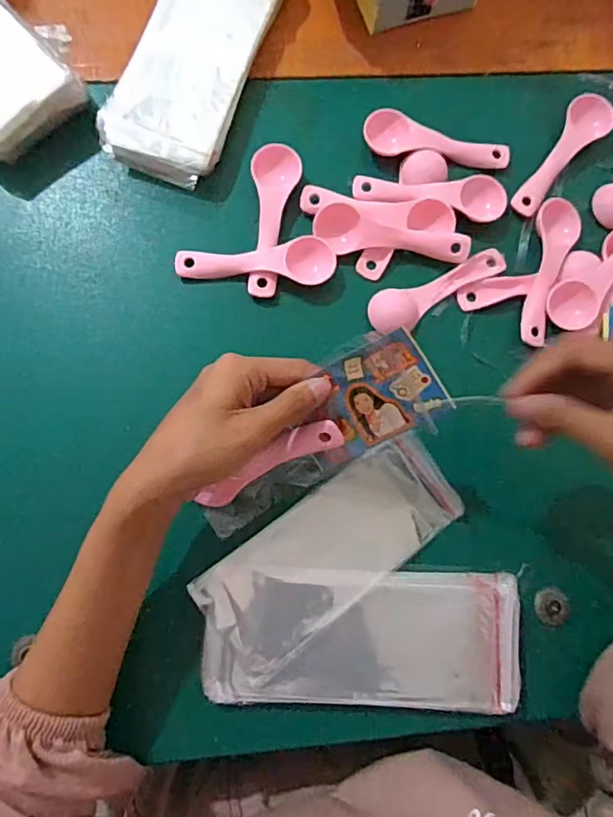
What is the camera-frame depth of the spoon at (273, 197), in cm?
39.9
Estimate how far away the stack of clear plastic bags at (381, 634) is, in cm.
34.7
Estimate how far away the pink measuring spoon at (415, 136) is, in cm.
41.4
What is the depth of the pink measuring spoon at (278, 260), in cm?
39.6
